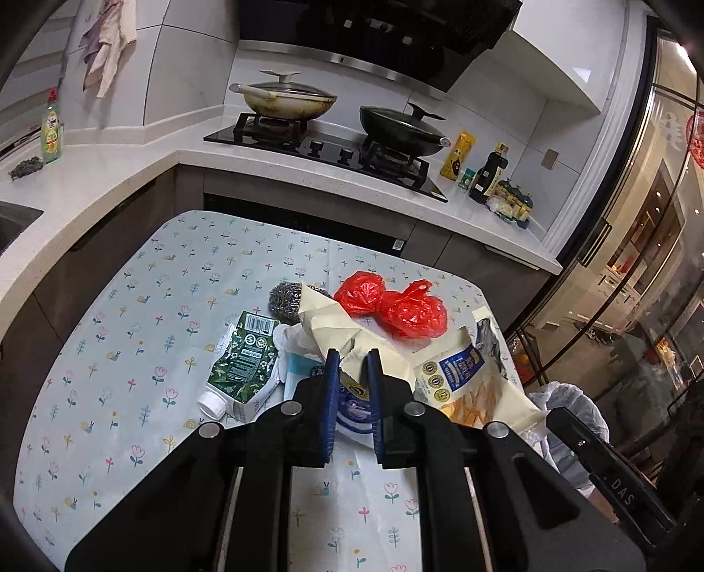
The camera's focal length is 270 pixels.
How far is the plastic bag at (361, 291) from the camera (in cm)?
38.3
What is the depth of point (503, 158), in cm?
85.4
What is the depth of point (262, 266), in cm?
41.5
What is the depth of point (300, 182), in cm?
62.2
